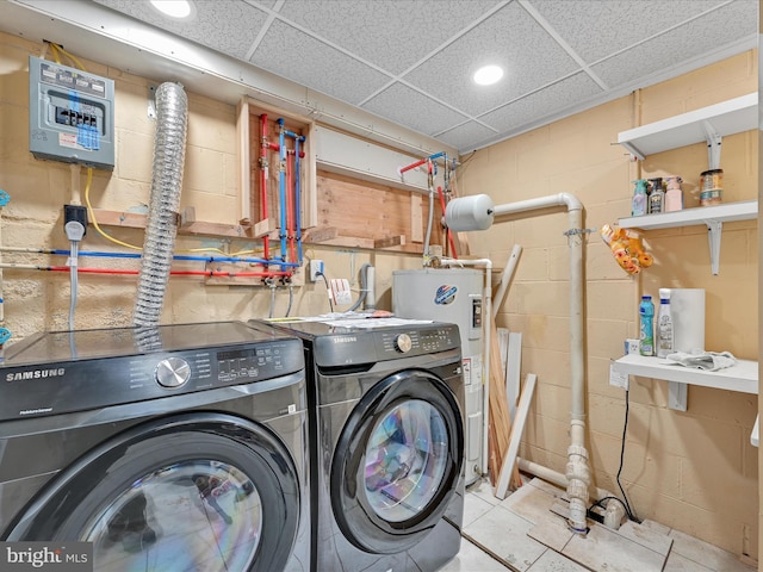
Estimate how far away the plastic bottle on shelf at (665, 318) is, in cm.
176.0
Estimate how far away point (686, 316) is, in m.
1.732
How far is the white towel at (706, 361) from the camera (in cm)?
155.0
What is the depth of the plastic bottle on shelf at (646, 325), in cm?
181.6
